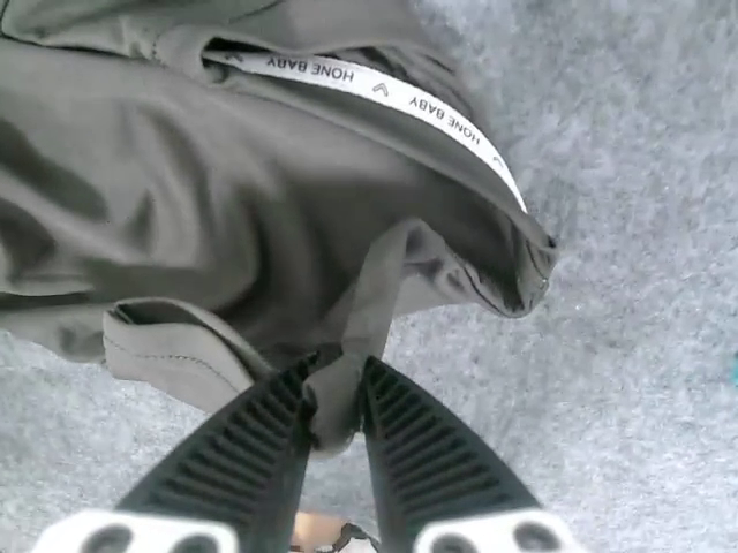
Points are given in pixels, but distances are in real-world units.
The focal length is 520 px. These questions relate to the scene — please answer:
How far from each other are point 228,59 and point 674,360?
20.6cm

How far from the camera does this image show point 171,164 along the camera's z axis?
17.2cm

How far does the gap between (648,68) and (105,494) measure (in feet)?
1.006

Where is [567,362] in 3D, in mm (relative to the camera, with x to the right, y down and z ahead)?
(80, 36, 222)

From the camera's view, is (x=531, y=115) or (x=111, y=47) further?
(x=531, y=115)

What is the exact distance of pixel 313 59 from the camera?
0.151m

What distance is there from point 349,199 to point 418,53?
5.1 centimetres

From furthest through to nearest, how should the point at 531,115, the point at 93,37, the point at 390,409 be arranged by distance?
the point at 531,115 → the point at 93,37 → the point at 390,409

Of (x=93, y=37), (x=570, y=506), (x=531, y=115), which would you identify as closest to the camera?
(x=93, y=37)

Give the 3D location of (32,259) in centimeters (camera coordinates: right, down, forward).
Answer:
(-12.2, -0.6, 18.3)

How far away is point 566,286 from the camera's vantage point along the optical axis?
205mm

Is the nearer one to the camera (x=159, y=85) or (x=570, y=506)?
(x=159, y=85)

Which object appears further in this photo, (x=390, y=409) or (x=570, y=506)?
(x=570, y=506)

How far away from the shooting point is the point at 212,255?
0.611ft

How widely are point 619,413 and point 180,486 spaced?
0.678 feet

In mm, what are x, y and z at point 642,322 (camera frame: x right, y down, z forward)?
(107, 18, 212)

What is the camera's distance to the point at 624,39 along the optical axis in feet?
0.537

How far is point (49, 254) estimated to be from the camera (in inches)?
7.30

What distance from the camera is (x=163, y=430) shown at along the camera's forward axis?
0.810 feet

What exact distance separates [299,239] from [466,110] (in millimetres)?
72

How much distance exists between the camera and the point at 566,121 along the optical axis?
176 mm

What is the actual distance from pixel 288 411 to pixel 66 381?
0.589ft

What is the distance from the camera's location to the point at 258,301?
195 millimetres
